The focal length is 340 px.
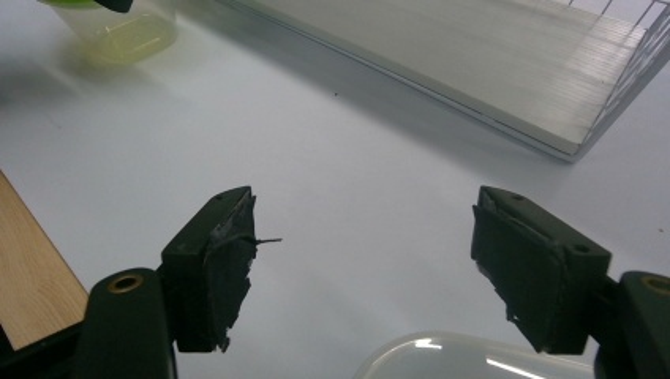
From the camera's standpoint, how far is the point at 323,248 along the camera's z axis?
19.2 centimetres

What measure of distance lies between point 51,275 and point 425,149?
233 mm

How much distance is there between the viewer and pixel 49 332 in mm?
173

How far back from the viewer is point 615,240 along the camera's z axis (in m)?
0.185

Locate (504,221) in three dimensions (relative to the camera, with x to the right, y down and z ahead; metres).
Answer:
(0.041, 0.008, 0.083)

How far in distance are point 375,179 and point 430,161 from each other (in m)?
0.038

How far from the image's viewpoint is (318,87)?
0.265 meters

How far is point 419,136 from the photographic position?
233 millimetres

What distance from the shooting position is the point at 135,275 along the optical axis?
67mm

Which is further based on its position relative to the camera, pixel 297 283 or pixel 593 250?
pixel 297 283

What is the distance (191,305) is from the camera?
0.068 m

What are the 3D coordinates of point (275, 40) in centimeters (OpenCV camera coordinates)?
(-5.2, -13.2, 30.3)

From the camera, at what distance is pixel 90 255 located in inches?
7.70

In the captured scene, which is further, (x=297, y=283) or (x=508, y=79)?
(x=508, y=79)

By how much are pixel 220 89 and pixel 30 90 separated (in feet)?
0.511

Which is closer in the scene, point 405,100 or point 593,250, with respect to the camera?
point 593,250

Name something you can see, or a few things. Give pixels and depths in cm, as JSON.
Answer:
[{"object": "white board", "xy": [443, 54], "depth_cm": 25.6}]

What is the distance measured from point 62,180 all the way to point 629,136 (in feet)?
1.231
